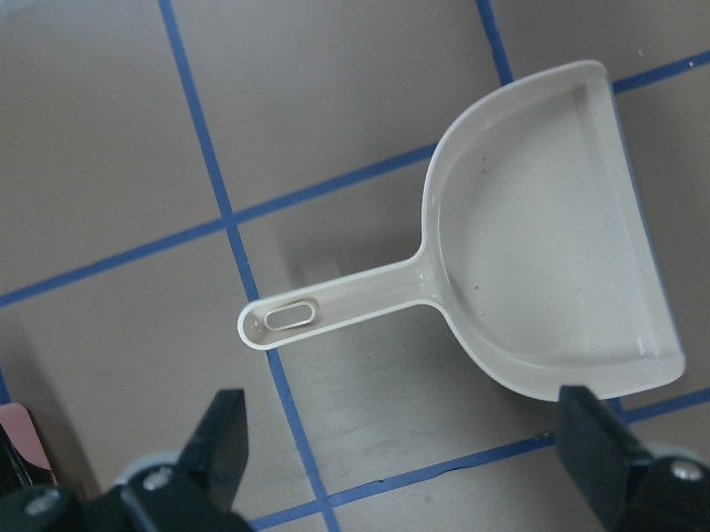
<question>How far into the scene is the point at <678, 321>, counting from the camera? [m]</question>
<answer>0.39 m</answer>
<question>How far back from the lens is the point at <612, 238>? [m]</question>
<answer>0.39 m</answer>
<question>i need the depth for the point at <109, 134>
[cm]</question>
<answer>43 cm</answer>
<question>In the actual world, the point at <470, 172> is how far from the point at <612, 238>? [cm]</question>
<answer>12 cm</answer>
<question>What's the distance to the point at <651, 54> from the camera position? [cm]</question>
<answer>39 cm</answer>
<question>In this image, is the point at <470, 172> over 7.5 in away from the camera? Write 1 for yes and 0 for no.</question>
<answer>1</answer>
